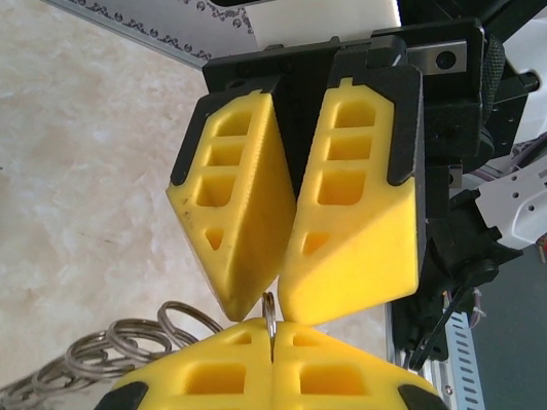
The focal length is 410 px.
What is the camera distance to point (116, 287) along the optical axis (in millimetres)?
374

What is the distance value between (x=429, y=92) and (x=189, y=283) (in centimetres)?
32.3

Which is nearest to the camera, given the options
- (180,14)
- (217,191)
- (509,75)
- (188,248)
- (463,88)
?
(217,191)

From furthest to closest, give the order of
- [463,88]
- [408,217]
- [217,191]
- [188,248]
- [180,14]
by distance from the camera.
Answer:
[180,14] → [188,248] → [463,88] → [217,191] → [408,217]

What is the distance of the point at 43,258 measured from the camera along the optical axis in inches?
14.23

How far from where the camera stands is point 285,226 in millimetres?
131

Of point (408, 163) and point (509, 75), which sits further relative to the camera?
point (509, 75)

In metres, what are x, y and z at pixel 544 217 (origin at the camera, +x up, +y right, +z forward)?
(-0.011, 0.251, 0.374)

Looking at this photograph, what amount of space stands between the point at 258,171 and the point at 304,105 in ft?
0.14

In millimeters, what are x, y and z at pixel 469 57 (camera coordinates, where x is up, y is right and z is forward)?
(47, 62, 126)

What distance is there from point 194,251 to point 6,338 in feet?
1.00

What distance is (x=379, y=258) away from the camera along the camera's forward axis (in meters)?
0.09

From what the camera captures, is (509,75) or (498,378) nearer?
(509,75)

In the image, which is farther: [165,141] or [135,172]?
[165,141]

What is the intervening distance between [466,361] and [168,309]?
36.0cm

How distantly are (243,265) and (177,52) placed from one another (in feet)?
2.00

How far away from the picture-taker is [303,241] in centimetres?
8.9

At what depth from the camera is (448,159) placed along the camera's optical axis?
143 mm

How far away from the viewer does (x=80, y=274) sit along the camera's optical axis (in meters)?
0.37

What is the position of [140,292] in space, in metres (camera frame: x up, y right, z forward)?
(-0.082, -0.125, 0.380)

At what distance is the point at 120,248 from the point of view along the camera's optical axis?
15.58 inches

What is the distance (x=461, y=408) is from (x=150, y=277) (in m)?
0.36

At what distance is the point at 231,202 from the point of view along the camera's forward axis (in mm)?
103
